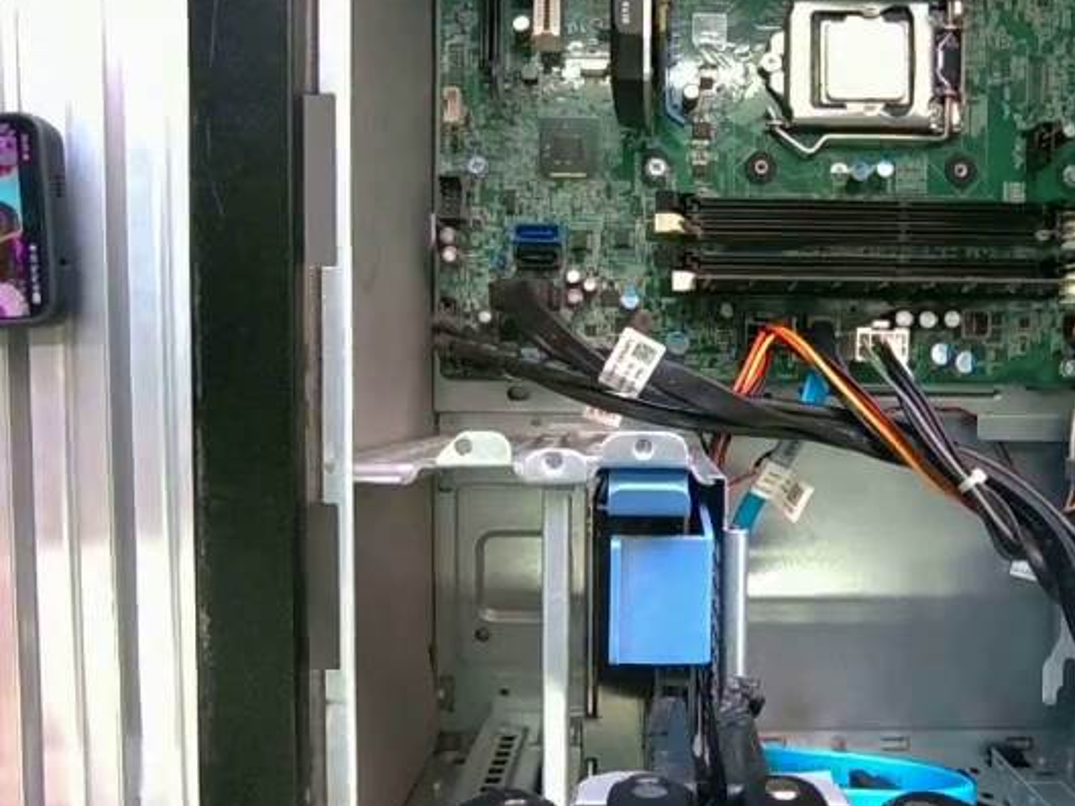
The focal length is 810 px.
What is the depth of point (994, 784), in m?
0.299
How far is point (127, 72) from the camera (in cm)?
31.2
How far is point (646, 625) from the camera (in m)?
0.164
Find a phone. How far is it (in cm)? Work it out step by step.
Location: (33, 251)
Opposite edges: (35, 119), (35, 322)
Span in the image = 322 - 119 = 203 px
True span ≈ 7.7 cm
Depth = focal length * true span / span in the image = 810 * 7.7 / 203 = 30.7 cm
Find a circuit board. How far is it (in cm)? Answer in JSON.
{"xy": [536, 153], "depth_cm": 29.9}
